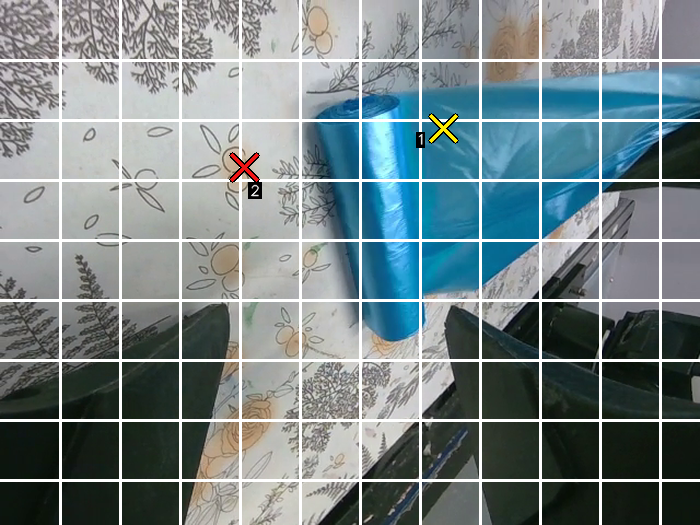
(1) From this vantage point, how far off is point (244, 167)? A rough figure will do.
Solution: About 154 mm.
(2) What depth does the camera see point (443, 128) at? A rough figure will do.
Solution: About 171 mm.
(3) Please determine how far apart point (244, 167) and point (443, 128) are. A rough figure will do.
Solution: About 80 mm.
